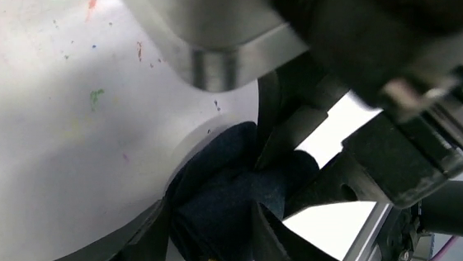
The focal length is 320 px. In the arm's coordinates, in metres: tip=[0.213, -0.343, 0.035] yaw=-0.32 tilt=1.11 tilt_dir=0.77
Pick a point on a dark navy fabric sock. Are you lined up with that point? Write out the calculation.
Dark navy fabric sock: at (211, 193)
Spot straight below the gripper: (207, 204)
Error right in the picture ≈ 0.006 m
Error up in the picture ≈ 0.004 m
Picture right, in the arm's axes = (cos(yaw), sin(yaw)) = (cos(-0.32), sin(-0.32)) = (0.949, -0.315)
Picture up, in the arm's axes = (-sin(yaw), cos(yaw)) = (0.315, 0.949)
Move = error right × picture right + error up × picture up = 0.006 × (0.949, -0.315) + 0.004 × (0.315, 0.949) = (0.007, 0.002) m
New position = tip + move = (0.213, -0.343) + (0.007, 0.002) = (0.220, -0.341) m
Length of the move = √(0.007² + 0.002²) = 0.007 m
Lined up (within 0.02 m)? 0.007 < 0.02, so yes
